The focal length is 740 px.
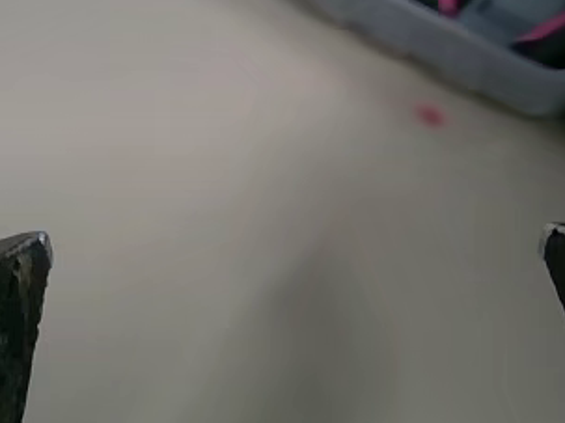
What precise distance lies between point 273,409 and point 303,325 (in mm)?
22

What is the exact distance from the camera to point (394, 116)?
0.700 ft

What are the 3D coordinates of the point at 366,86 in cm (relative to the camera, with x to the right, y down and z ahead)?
(2.5, -3.7, 22.1)

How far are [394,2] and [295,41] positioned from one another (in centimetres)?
3.3

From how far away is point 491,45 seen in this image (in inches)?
8.53

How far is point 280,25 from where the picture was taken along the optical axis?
23.5 cm

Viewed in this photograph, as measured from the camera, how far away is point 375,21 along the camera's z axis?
0.770ft

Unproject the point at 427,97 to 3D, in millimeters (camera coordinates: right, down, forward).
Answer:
(43, -34, 221)

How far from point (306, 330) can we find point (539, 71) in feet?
0.34

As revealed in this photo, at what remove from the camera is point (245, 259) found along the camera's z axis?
17.7 cm

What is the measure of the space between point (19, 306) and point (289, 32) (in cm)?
16.4

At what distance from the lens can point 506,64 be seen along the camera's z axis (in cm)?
21.6

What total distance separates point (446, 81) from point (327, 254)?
79 mm

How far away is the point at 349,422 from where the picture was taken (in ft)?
0.51

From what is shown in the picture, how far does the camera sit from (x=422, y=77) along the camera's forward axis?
22.7cm

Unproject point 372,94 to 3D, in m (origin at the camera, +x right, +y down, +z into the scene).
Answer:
(0.026, -0.035, 0.219)

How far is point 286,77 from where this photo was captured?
219 mm
